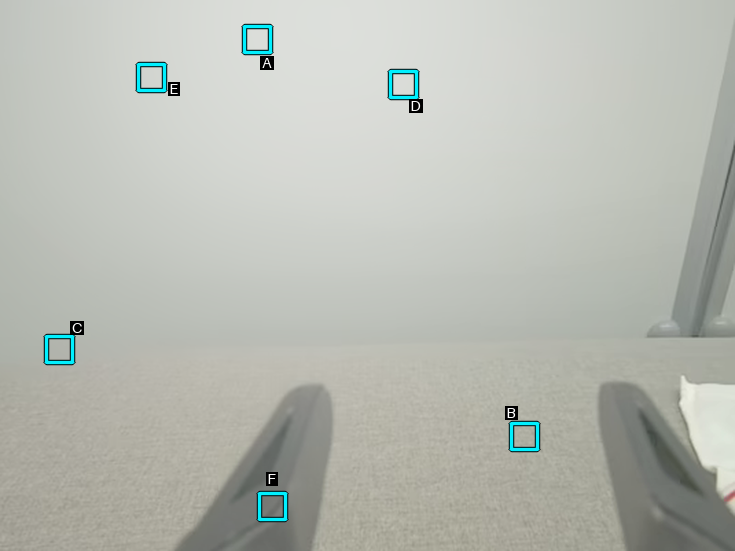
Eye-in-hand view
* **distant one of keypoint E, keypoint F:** keypoint E
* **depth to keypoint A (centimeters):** 65.3
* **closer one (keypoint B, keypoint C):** keypoint B
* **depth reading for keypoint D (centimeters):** 66.2
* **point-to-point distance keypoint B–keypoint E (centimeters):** 49.8
